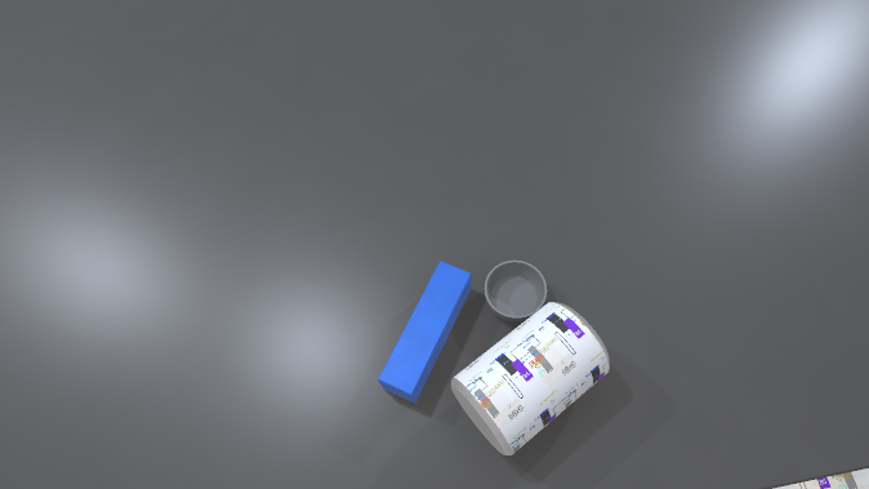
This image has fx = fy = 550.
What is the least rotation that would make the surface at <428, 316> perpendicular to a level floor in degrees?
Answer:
90 degrees
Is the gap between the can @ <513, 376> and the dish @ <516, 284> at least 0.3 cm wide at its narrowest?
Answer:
Yes
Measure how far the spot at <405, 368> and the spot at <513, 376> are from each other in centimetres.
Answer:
9.4 cm
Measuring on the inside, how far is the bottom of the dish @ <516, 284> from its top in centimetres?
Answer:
2.1 cm
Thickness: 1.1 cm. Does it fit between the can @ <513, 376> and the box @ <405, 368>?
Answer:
Yes
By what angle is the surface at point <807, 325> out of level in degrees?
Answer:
0 degrees
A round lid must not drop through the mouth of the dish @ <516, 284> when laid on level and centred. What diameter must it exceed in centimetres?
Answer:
5.2 cm
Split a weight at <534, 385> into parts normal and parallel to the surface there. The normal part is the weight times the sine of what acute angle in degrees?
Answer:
72 degrees
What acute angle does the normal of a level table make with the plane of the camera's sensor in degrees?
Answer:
63 degrees
